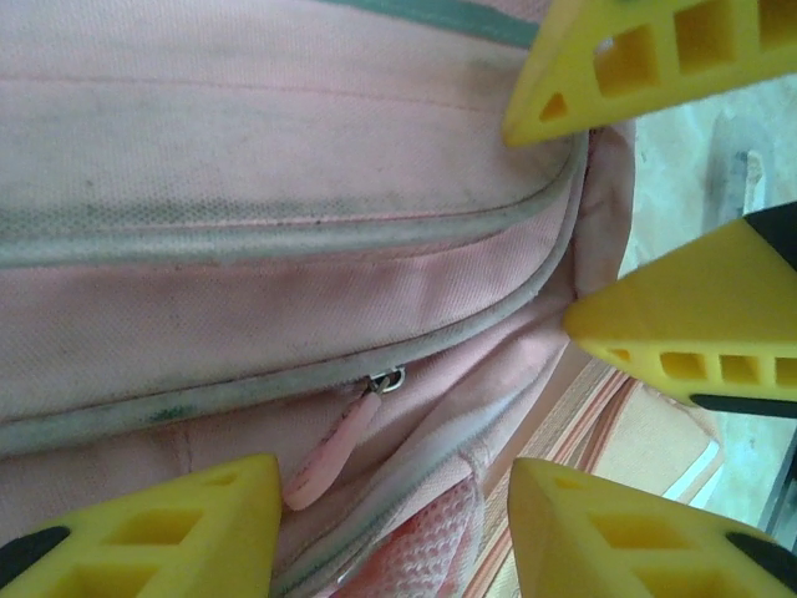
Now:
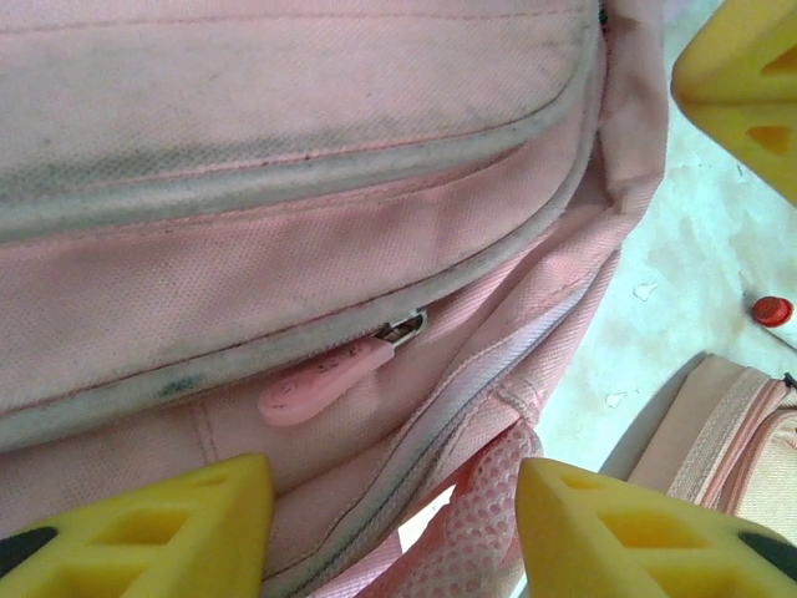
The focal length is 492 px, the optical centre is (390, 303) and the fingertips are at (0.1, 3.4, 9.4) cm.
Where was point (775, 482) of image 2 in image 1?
[643, 429]
